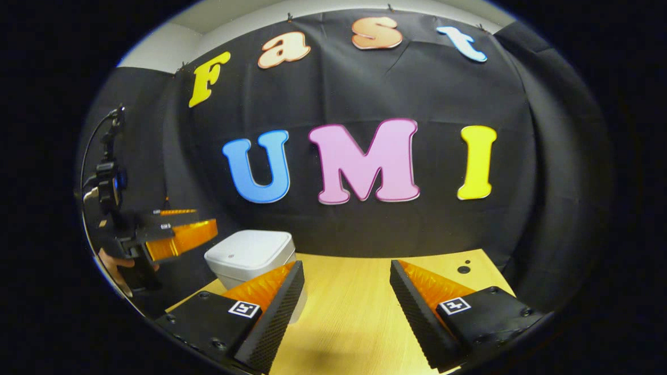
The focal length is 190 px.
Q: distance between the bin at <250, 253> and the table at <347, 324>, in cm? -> 37.2
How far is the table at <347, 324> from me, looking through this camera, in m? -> 0.395
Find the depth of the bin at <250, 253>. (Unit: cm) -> 35.5
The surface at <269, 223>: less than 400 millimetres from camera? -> No.
